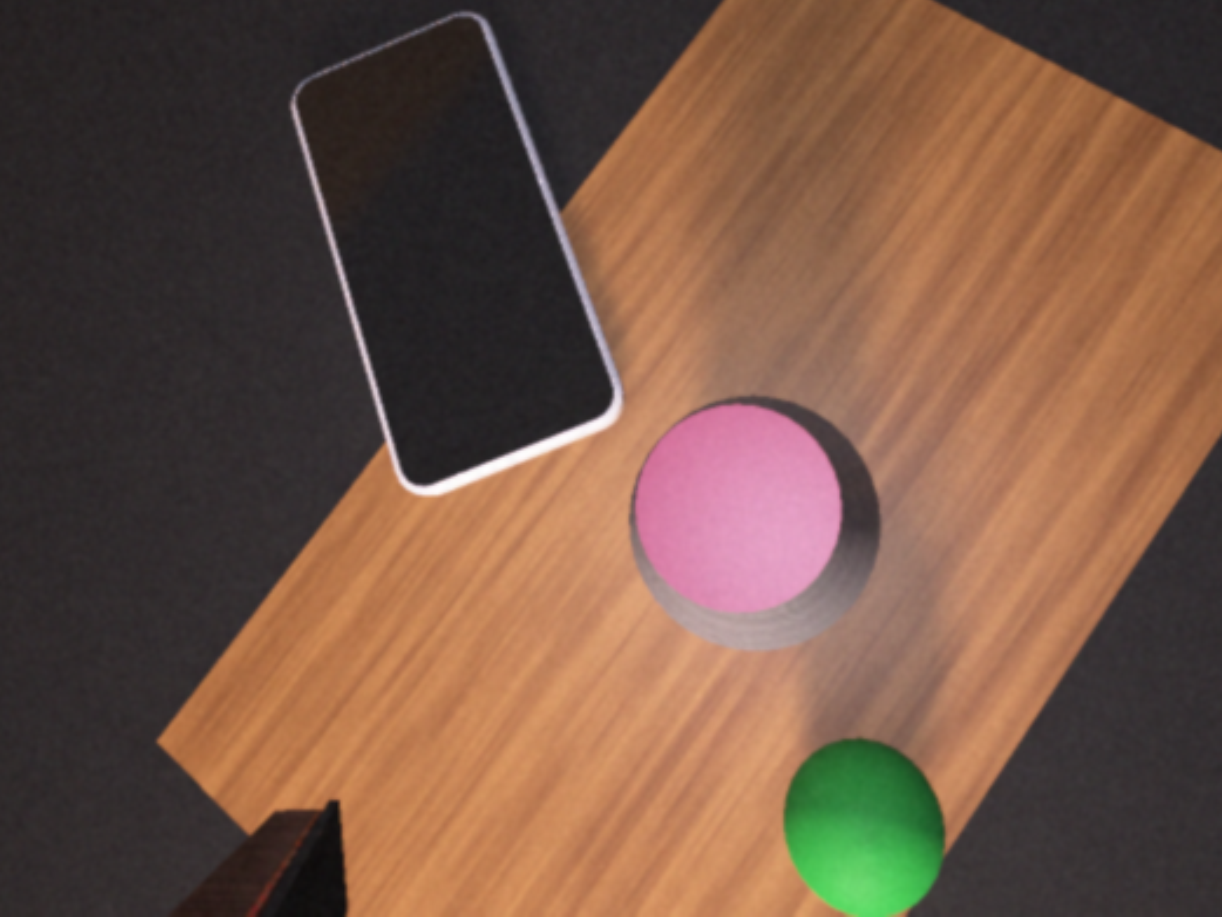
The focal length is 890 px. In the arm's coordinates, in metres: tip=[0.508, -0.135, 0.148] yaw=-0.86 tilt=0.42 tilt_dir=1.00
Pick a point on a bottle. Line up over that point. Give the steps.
Bottle: at (754, 524)
Spot straight below the gripper: (796, 664)
Offset right in the image ~ -0.004 m
Offset up in the image ~ 0.034 m
Image right, in the arm's axes = (cos(yaw), sin(yaw)) = (cos(-0.86), sin(-0.86)) = (0.652, -0.758)
Image up, in the arm's axes = (-sin(yaw), cos(yaw)) = (0.758, 0.652)
Move = offset right * image right + offset up * image up = -0.004 * (0.652, -0.758) + 0.034 * (0.758, 0.652) = (0.023, 0.025) m
Goal = tip + move = (0.508, -0.135) + (0.023, 0.025) = (0.531, -0.110) m
Length of the move = sqrt(0.023**2 + 0.025**2) = 0.034 m
Lined up to begin with (within 0.02 m)? 0.034 >= 0.02, so no
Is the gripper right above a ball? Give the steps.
Ball: at (864, 826)
Spot straight below the gripper: (796, 664)
Offset right in the image ~ 0.014 m
Offset up in the image ~ -0.032 m
Image right, in the arm's axes = (cos(yaw), sin(yaw)) = (cos(-0.86), sin(-0.86)) = (0.652, -0.758)
Image up, in the arm's axes = (-sin(yaw), cos(yaw)) = (0.758, 0.652)
Move = offset right * image right + offset up * image up = 0.014 * (0.652, -0.758) + (-0.032) * (0.758, 0.652) = (-0.015, -0.031) m
Goal = tip + move = (0.508, -0.135) + (-0.015, -0.031) = (0.493, -0.166) m
Length of the move = sqrt((-0.015)**2 + (-0.031)**2) = 0.034 m
Lined up (within 0.02 m)? 0.034 >= 0.02, so no
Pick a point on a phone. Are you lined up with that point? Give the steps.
Phone: at (453, 259)
Spot straight below the gripper: (796, 664)
Offset right in the image ~ -0.106 m
Offset up in the image ~ 0.124 m
Image right, in the arm's axes = (cos(yaw), sin(yaw)) = (cos(-0.86), sin(-0.86)) = (0.652, -0.758)
Image up, in the arm's axes = (-sin(yaw), cos(yaw)) = (0.758, 0.652)
Move = offset right * image right + offset up * image up = -0.106 * (0.652, -0.758) + 0.124 * (0.758, 0.652) = (0.025, 0.161) m
Goal = tip + move = (0.508, -0.135) + (0.025, 0.161) = (0.533, 0.026) m
Length of the move = sqrt(0.025**2 + 0.161**2) = 0.163 m
Lined up (within 0.02 m)? 0.163 >= 0.02, so no
